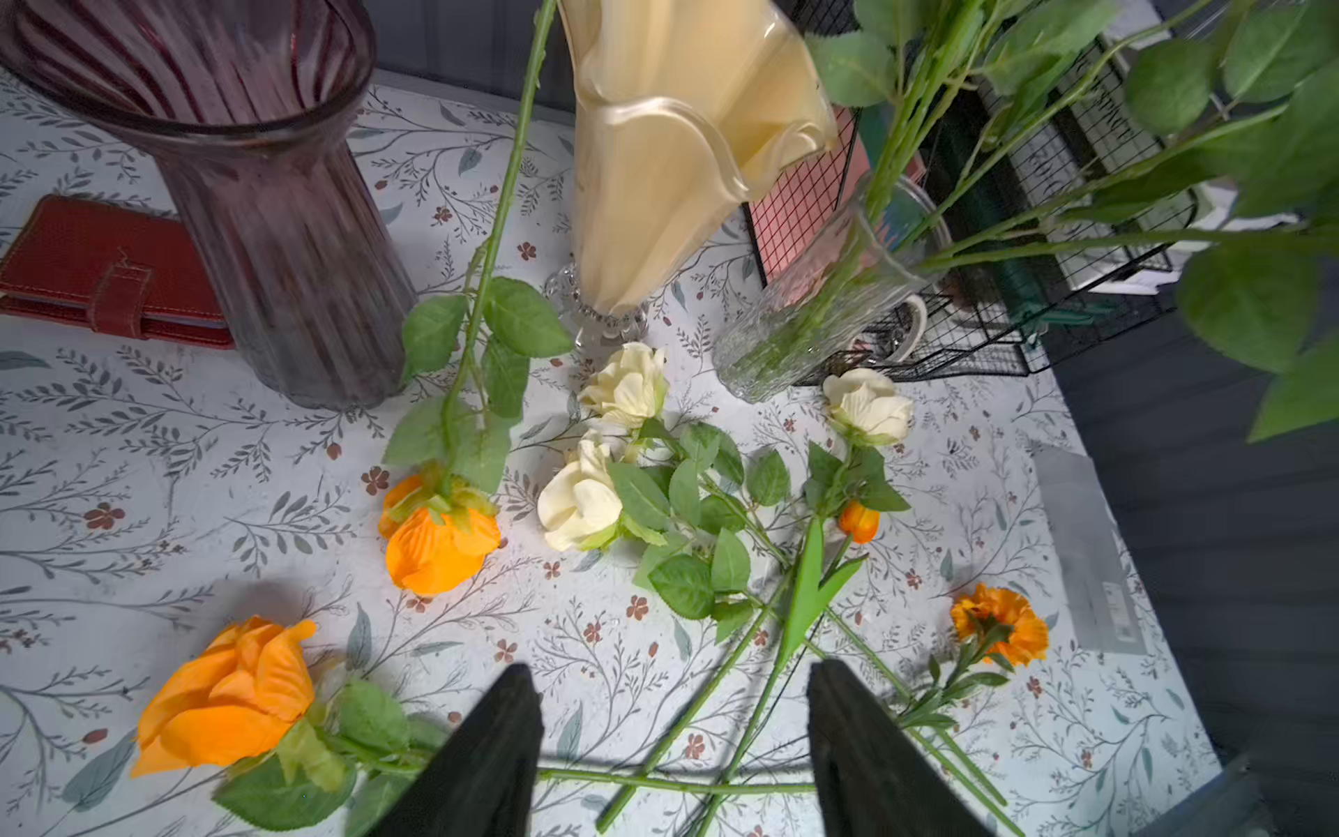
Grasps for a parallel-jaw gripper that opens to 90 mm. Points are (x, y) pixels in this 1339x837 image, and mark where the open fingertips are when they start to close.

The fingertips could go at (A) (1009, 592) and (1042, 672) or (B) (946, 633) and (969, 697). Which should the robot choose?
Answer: B

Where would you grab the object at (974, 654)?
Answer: [[941, 612], [985, 709]]

